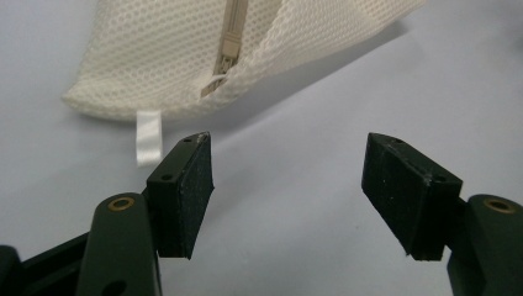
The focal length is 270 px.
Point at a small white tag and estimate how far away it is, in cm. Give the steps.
Position in the image: (148, 136)
Endpoints: (136, 138), (162, 138)
Size in pixels = 162 - 136 = 26 px
Actual size ~ 1.3 cm
Depth = focal length * actual size / size in pixels = 270 * 1.3 / 26 = 13.5 cm
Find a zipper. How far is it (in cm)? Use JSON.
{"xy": [228, 47], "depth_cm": 17.4}
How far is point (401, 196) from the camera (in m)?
0.080
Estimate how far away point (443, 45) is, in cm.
23.7
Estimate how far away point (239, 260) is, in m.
0.132
